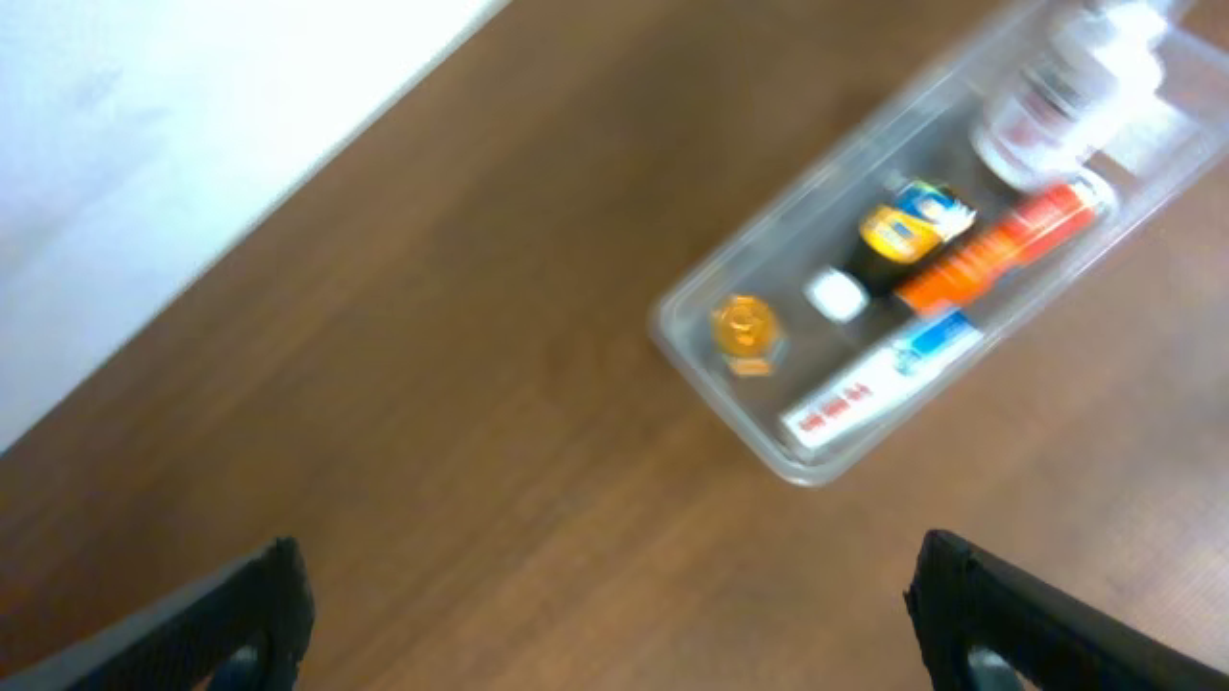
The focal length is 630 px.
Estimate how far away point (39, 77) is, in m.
0.422
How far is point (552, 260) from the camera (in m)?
0.502
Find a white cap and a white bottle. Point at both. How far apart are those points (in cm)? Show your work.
White cap: pixel (838, 296), depth ≈ 40.4 cm
White bottle: pixel (1078, 95), depth ≈ 35.1 cm
Offset across the image ≈ 16.3 cm
Depth offset = 40.4 - 35.1 = 5.3 cm
Total distance = √(offset across the image² + depth offset²) = √(16.3² + 5.3²) = 17.1 cm
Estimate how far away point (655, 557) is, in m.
0.413
